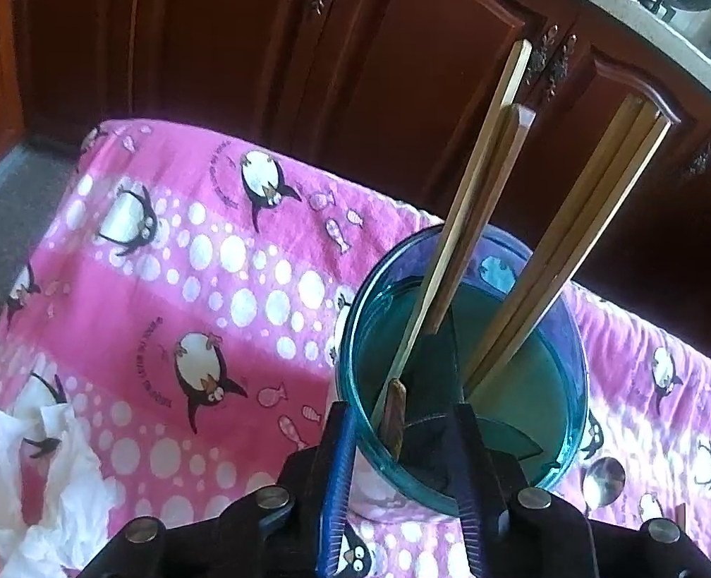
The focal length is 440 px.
Compute the depth of the spot at (330, 358) in camera coordinates. In mm, please. Use a full sentence. The depth at the spot at (330, 358) is 287 millimetres.
How far does the camera sit from the spot at (652, 77) in mm? Use a full sentence. Seen from the camera, the spot at (652, 77) lies at a depth of 613 millimetres.
Camera-to-spot at (192, 495) range in mm? Use a full sentence. From the viewpoint of this photo, the spot at (192, 495) is 214 millimetres away.
From the spot at (652, 77), how far is the spot at (192, 495) in mm? Use a full sentence. The Euclidean distance from the spot at (652, 77) to the spot at (192, 495) measures 925 millimetres.
how much behind the spot at (109, 273) is the spot at (697, 464)
In mm, please. Use a full sentence. Along the optical axis, the spot at (697, 464) is offset behind the spot at (109, 273) by 50 millimetres.
Give the depth of the spot at (441, 351) relative to the camera. In mm, please. Use a full sentence. Measured from the camera, the spot at (441, 351) is 209 millimetres away.
How far back from the lens is the spot at (498, 27) in mm? Use a full sentence. The spot at (498, 27) appears at a camera distance of 631 millimetres.
